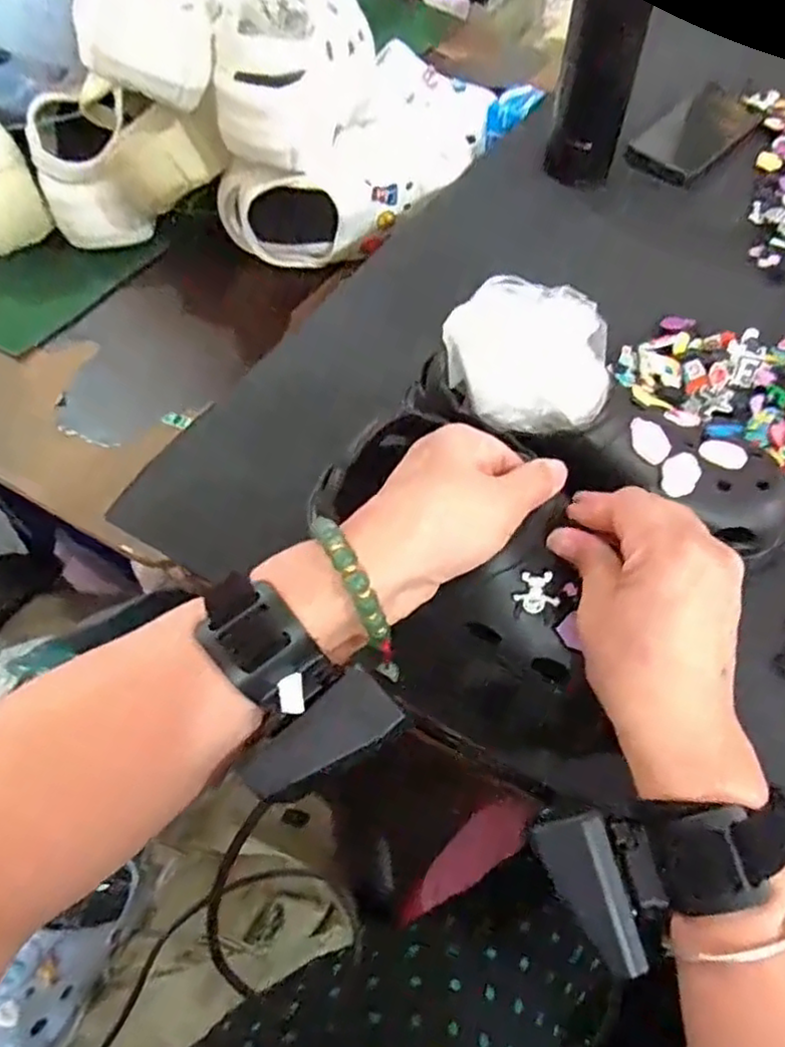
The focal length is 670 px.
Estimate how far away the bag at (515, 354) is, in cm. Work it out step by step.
Opposite edges: (442, 345), (606, 345)
Physical size across the line of sight ≈ 8.8 cm
Apparent size = 606 − 442 = 164 px
Depth = focal length × physical size / apparent size = 670 × 8.8 / 164 = 36.0 cm
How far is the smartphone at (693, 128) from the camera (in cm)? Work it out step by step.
Opposite edges: (646, 173), (741, 98)
Physical size across the line of sight ≈ 12.6 cm
Apparent size = √((741 − 646)² + (173 − 98)²) = 121 px
Depth = focal length × physical size / apparent size = 670 × 12.6 / 121 = 69.8 cm
